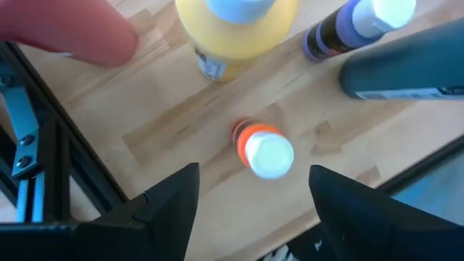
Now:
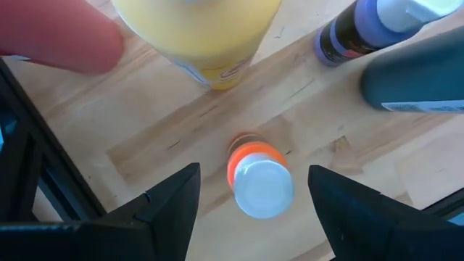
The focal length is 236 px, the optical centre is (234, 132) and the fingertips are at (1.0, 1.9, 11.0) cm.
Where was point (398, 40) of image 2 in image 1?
[367, 44]
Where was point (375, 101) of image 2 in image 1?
[352, 91]
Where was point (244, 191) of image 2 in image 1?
[258, 157]
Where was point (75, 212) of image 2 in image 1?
[100, 191]
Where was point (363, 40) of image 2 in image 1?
[342, 42]
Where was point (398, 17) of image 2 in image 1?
[367, 26]
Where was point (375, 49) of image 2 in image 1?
[350, 49]
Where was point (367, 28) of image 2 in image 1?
[344, 33]
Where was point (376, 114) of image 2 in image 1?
[352, 102]
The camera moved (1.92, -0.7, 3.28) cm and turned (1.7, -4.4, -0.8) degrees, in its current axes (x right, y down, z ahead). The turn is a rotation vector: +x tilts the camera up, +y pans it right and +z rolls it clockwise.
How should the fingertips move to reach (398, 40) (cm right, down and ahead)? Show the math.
In image 1: (367, 44)
Lens distortion: small, but the point shifts too little to triangulate reliably
Depth ≈ 12.3 cm
Right of the camera ≈ 8.7 cm
Down from the camera ≈ -4.9 cm
Offset = (right, down, depth) - fingertips = (8.7, -4.9, 12.3) - (1.0, 1.9, 11.0) = (7.7, -6.8, 1.3) cm
Between the fingers? no
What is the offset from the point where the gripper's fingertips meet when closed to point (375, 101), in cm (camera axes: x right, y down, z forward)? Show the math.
In image 1: (352, 91)
Lens distortion: small
Corrected for the turn = (352, 91) rotated by (-1.7, 4.4, 0.8) degrees = (376, 98)
Disparity in y = 98 - 101 = -3 px, too small to triangulate
Depth ≈ 18.6 cm
Right of the camera ≈ 11.3 cm
Down from the camera ≈ -2.4 cm
Offset = (right, down, depth) - fingertips = (11.3, -2.4, 18.6) - (1.0, 1.9, 11.0) = (10.3, -4.3, 7.6) cm
Between the fingers? no
